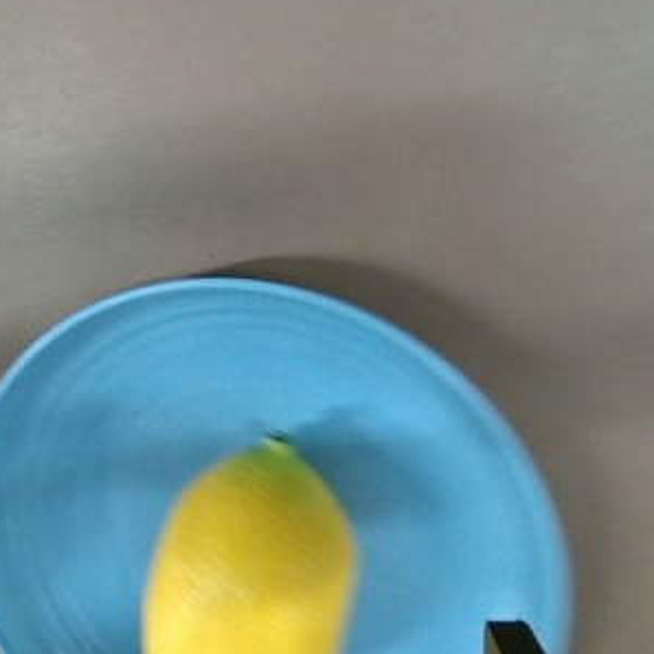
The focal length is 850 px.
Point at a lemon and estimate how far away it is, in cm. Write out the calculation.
Pixel: (249, 589)
Edges: (153, 565), (350, 609)
Size in pixels = sqrt((350 - 153)^2 + (609 - 565)^2) = 202 px
Actual size ≈ 5.9 cm
Depth = focal length * actual size / size in pixels = 850 * 5.9 / 202 = 24.8 cm
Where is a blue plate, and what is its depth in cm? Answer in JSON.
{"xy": [464, 479], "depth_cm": 26.1}
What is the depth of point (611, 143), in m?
0.237
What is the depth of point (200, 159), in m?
0.267
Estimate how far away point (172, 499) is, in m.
0.293
